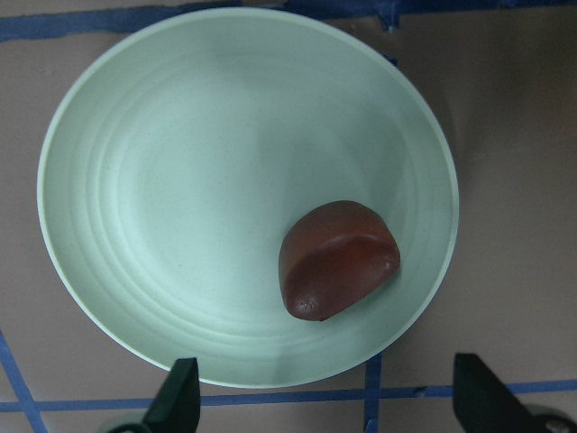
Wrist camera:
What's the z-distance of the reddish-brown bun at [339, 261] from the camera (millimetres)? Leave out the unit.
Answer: 193
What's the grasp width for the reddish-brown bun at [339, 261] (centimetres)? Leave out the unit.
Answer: 6.0
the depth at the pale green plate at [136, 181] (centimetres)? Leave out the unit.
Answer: 21.4
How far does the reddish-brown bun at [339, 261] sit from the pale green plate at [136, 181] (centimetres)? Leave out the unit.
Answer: 11.1
